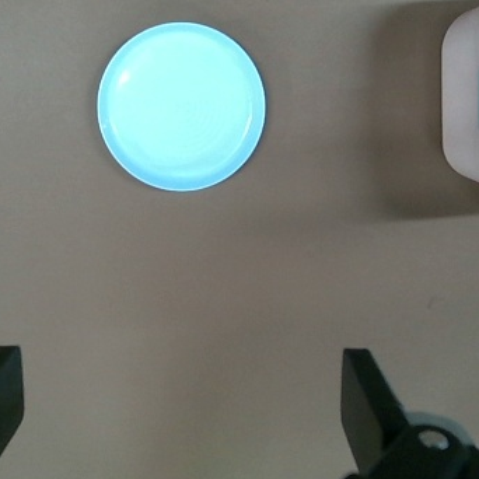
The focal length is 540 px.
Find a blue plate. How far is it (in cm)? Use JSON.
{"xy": [181, 91], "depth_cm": 61.0}
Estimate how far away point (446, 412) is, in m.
0.705
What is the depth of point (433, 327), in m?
0.686
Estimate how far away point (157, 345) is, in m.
0.656
